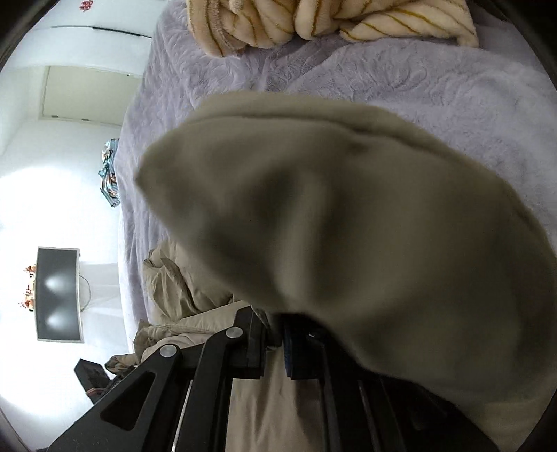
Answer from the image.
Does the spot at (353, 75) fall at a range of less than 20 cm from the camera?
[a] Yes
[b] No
a
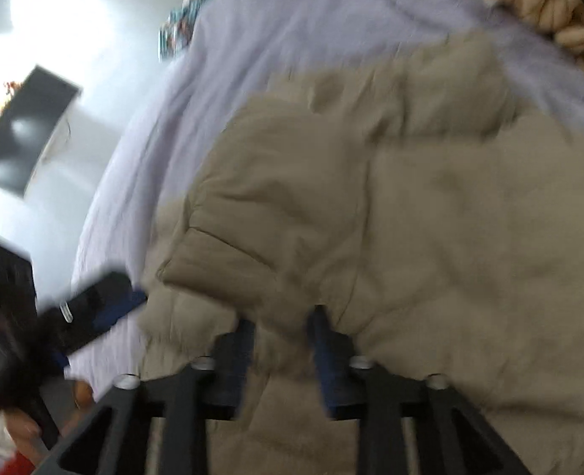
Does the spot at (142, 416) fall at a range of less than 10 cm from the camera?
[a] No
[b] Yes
b
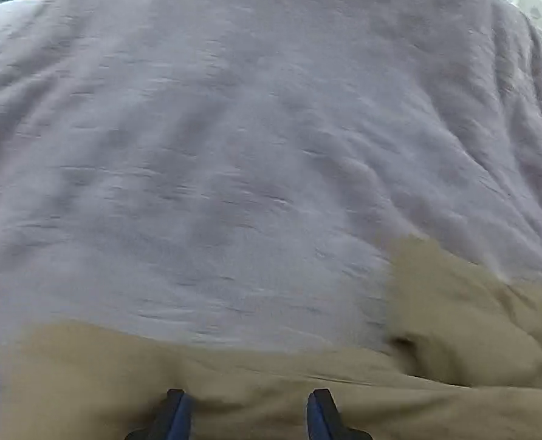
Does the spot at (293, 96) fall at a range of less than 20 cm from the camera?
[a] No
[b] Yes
a
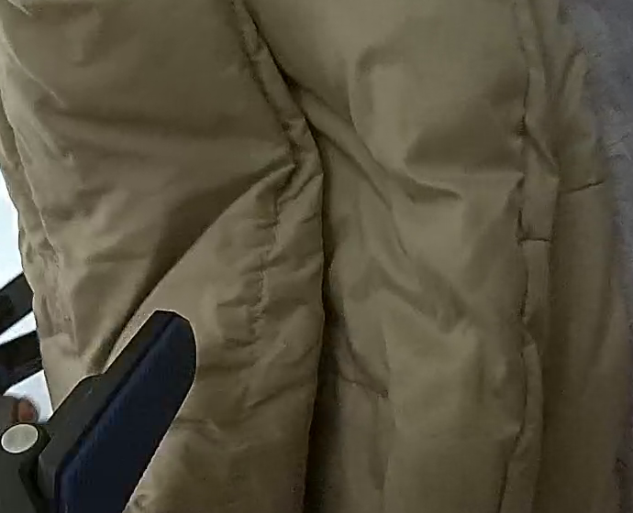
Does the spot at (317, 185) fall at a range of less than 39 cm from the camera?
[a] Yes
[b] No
a
